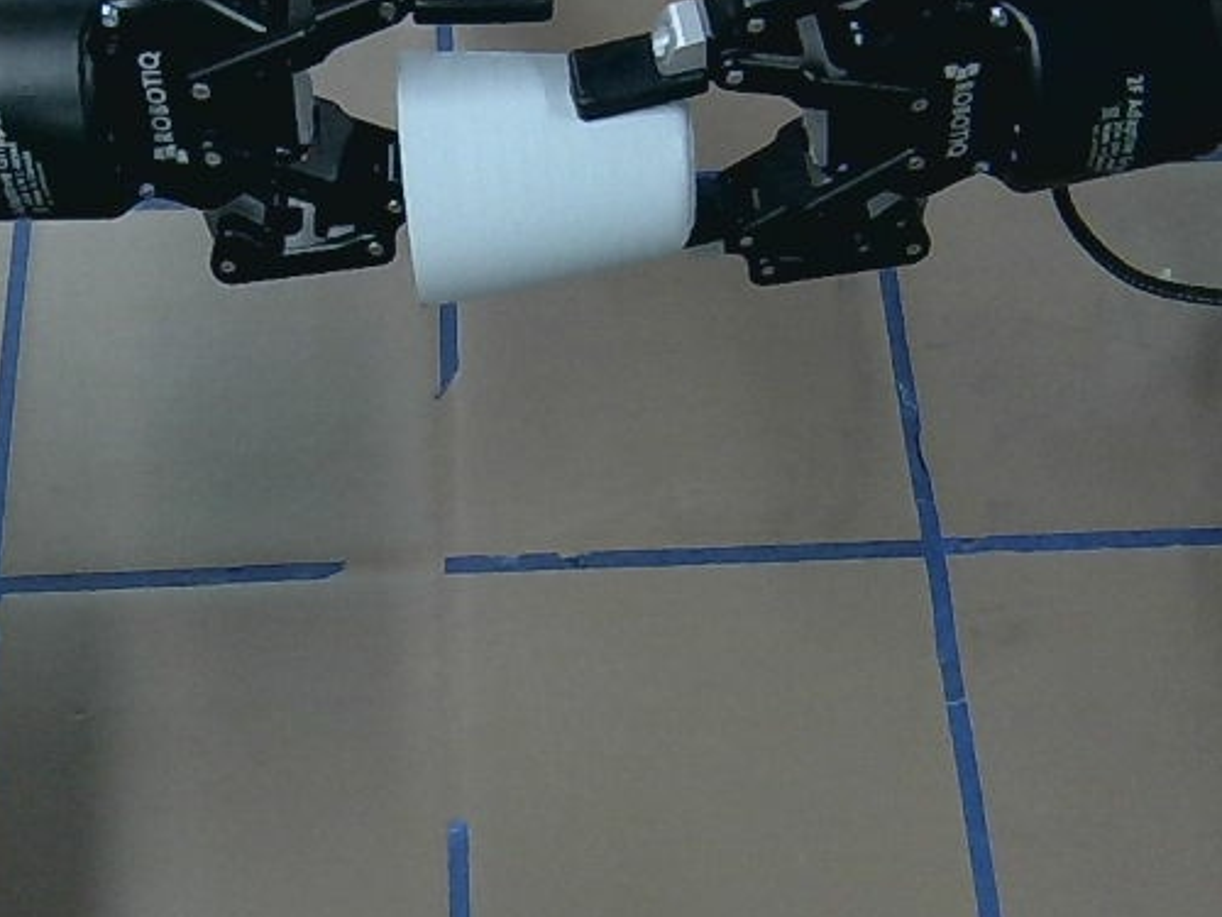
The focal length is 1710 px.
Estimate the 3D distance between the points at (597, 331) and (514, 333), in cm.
4.6
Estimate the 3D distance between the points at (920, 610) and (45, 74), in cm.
55.5
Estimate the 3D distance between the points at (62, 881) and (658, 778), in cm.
29.4
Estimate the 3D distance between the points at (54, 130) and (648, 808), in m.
0.478
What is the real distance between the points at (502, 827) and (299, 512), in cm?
20.2
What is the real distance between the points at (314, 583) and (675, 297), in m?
0.259
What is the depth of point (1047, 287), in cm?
93.8
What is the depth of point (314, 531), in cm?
89.7
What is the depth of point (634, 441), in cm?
90.8
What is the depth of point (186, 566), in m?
0.895
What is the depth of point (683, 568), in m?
0.874
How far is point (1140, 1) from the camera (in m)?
0.465
